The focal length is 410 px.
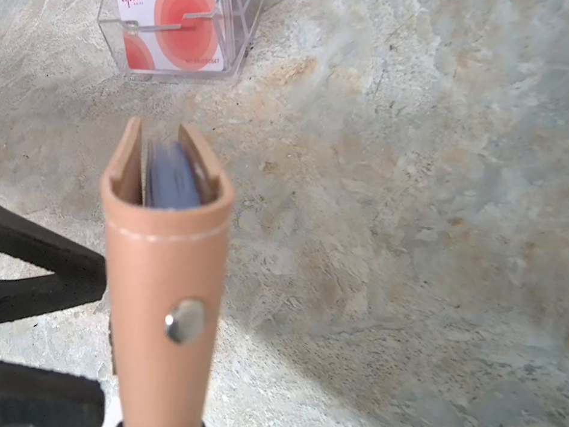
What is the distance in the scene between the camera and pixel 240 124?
0.877 feet

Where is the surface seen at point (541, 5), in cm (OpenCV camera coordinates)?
(11.5, -9.4, 24.1)

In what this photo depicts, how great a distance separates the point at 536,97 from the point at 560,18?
3.9cm

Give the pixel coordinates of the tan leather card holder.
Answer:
[167, 274]

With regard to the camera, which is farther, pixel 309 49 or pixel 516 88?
pixel 309 49

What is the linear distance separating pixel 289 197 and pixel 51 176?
20.6 cm

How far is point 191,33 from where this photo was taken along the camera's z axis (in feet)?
0.858

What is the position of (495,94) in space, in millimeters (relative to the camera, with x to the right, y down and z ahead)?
(93, -53, 234)

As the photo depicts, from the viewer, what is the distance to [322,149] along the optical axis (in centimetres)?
24.7

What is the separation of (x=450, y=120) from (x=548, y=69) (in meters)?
0.042

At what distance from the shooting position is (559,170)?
0.715ft

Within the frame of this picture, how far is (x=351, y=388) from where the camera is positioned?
208 mm

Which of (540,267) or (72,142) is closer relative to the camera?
(540,267)

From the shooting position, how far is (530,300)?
0.673 ft

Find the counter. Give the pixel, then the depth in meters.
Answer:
(471, 137), 0.231 meters

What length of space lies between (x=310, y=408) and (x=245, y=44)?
208 mm

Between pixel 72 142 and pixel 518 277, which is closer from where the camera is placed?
pixel 518 277

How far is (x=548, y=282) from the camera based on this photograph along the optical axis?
0.206 metres

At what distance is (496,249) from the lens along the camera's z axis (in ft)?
0.700
